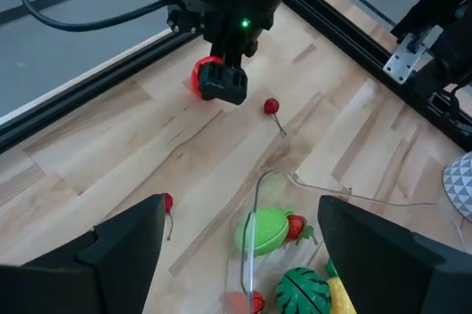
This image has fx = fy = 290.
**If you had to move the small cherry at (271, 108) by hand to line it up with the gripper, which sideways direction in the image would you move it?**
Left

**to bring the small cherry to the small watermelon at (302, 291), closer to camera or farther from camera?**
Closer

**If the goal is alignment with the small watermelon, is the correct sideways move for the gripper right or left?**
Right

